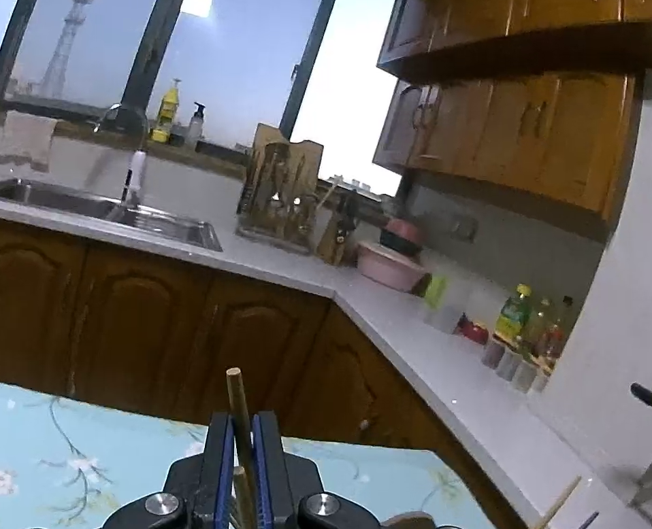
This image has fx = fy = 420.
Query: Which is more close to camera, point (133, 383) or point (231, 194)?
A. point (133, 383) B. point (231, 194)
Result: A
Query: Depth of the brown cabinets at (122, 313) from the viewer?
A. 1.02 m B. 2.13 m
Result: A
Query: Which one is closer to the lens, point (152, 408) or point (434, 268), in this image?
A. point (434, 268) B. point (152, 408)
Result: B
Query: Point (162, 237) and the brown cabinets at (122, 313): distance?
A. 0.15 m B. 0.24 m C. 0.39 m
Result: B
